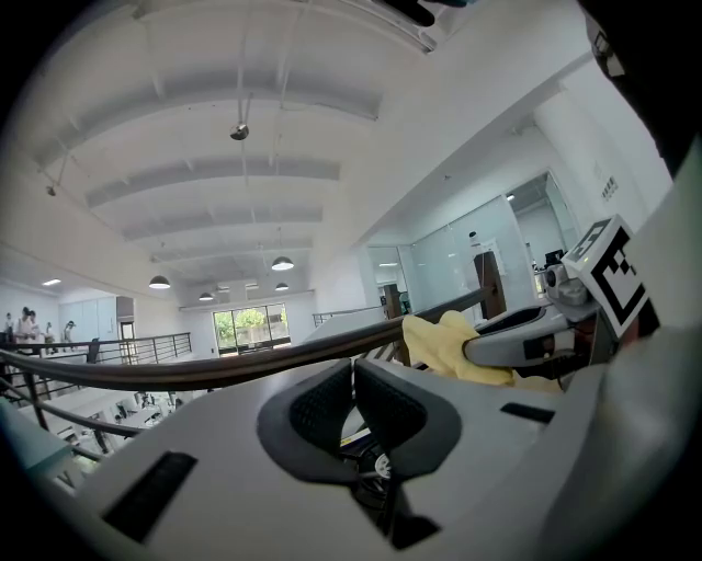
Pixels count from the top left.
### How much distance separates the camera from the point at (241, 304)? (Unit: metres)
5.490 metres.

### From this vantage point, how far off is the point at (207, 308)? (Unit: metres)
5.106 metres.

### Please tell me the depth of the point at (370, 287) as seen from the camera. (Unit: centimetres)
351.5 centimetres.

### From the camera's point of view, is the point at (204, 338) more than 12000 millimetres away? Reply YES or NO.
NO.

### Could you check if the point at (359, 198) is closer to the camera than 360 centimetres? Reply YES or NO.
YES.

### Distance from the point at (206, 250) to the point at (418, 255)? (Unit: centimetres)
604.9 centimetres.

